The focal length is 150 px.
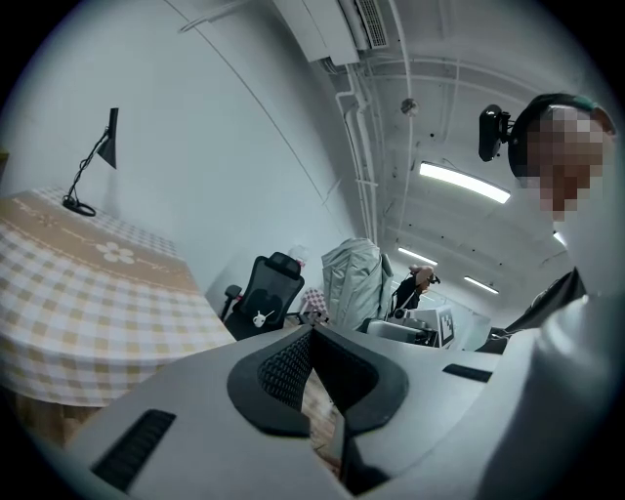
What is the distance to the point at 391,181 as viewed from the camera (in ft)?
9.19

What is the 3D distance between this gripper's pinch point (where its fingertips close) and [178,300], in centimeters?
58.7

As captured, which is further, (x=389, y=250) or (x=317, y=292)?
(x=389, y=250)

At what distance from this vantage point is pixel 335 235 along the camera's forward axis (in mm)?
2920

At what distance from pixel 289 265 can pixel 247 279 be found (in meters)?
0.64

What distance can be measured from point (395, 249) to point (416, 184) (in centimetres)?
231.3

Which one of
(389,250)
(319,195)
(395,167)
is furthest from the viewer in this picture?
(389,250)

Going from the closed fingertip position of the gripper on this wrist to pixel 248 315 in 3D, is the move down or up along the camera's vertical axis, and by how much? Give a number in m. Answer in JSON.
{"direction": "down", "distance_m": 0.503}

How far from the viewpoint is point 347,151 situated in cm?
217.9

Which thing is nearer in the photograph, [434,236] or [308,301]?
[308,301]

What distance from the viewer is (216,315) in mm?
480

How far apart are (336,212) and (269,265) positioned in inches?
69.92

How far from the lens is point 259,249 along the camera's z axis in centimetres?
161.1

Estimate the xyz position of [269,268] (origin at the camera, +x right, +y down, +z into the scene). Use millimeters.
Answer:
(-387, 161, 1283)

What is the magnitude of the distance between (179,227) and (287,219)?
1.15 metres

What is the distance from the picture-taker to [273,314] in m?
1.21

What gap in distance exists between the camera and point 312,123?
144.3 centimetres

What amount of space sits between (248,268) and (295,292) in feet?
2.08

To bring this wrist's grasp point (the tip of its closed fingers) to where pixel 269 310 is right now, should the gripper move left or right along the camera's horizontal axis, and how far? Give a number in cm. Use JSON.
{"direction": "left", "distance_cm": 38.5}

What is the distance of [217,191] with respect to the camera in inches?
41.05

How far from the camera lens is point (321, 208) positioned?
2.24 meters

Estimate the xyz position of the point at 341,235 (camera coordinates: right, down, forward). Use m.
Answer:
(0.620, -0.306, 3.117)

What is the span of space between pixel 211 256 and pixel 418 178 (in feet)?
11.30

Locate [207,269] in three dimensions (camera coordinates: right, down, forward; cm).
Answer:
(-96.9, 17.6, 119.2)

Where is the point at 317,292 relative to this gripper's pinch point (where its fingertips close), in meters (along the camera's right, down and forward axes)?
(0.097, 0.763, 2.656)

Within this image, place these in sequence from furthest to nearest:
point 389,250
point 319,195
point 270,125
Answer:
1. point 389,250
2. point 319,195
3. point 270,125

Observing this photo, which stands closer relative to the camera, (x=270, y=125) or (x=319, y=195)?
(x=270, y=125)
